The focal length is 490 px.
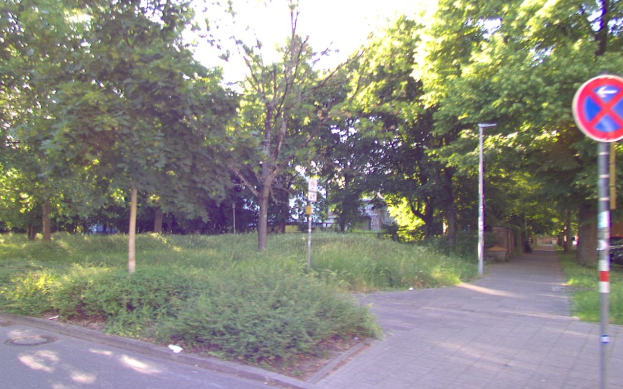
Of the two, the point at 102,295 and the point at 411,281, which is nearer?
the point at 102,295

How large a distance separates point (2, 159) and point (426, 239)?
22.6 meters

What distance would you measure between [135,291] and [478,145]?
53.3 feet

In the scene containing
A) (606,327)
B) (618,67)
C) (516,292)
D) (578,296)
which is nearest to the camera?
(618,67)

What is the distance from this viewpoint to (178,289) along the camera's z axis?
309 inches

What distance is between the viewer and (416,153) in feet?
99.7

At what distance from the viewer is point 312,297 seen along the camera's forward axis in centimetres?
677

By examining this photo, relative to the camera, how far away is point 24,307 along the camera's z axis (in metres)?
8.03

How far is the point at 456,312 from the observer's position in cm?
928

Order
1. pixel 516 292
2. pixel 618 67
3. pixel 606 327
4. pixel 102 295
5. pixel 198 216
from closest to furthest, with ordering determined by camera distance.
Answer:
pixel 618 67, pixel 102 295, pixel 606 327, pixel 198 216, pixel 516 292

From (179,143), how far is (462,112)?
11.2 m

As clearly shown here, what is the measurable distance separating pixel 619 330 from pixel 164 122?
7887 mm

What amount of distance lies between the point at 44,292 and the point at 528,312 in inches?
351

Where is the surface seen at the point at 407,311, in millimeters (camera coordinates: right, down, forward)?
(1733, 2094, 9228)

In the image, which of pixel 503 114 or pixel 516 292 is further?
pixel 503 114

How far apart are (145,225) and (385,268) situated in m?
34.0

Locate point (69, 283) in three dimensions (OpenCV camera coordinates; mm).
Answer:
(-4151, 1481, 7816)

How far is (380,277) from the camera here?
40.8ft

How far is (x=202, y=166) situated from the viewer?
937 cm

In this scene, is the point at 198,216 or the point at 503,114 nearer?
the point at 198,216

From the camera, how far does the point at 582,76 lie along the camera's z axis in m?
4.92

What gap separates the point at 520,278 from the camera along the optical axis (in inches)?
623

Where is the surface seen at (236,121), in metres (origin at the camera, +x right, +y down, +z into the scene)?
(-1.50, -1.40, 9.69)
